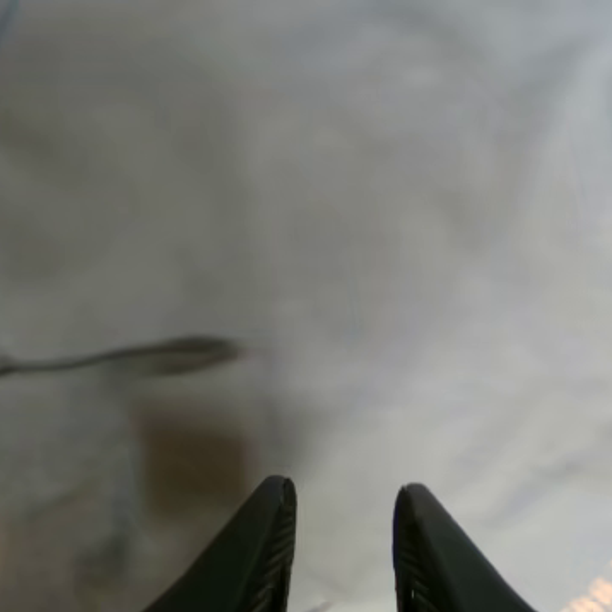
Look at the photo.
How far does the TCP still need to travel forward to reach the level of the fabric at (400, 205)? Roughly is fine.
0.05 m.
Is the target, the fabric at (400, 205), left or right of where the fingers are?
Right.
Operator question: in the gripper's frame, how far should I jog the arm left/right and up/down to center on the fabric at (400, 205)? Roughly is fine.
0.01 m right, 0.04 m up.
